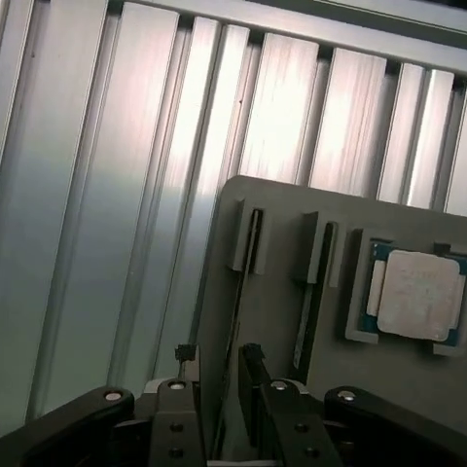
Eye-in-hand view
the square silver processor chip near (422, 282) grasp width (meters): 0.039
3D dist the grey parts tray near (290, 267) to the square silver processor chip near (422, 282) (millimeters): 66
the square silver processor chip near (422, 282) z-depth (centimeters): 19.2
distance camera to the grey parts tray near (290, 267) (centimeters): 20.4
